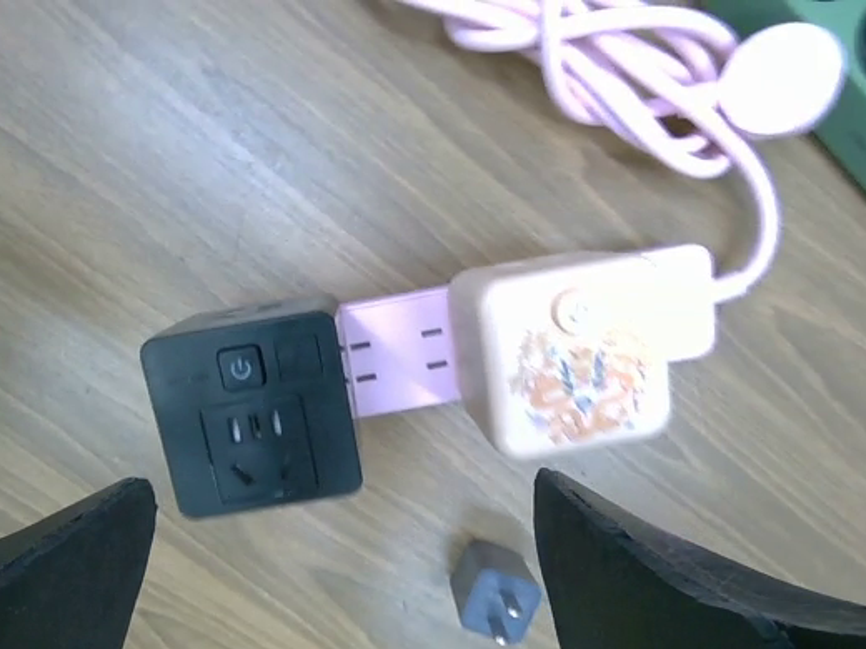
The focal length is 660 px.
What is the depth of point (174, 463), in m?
0.199
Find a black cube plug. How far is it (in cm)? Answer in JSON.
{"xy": [497, 589], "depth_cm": 26.5}
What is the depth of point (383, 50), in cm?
25.8
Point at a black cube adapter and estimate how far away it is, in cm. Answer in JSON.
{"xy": [245, 381], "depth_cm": 19.3}
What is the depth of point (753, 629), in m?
0.065
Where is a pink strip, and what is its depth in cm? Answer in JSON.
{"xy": [397, 340], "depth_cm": 24.9}
